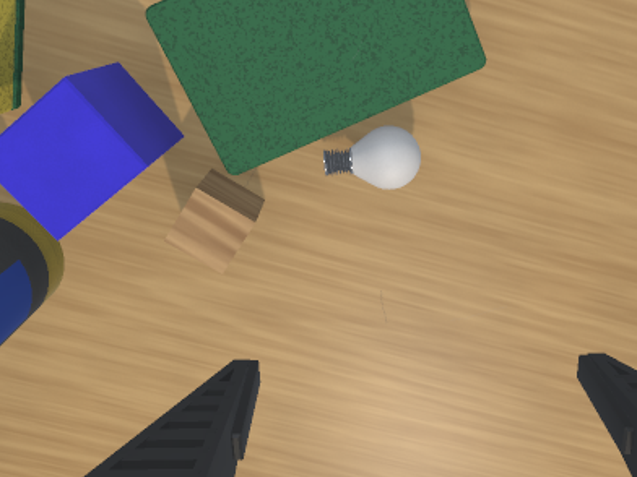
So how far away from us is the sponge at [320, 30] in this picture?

around 21.0 cm

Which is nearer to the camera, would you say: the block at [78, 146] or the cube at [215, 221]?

the block

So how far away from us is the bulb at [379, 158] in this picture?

around 23.1 cm

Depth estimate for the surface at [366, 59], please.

around 21.4 cm

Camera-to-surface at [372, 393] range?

around 30.8 cm

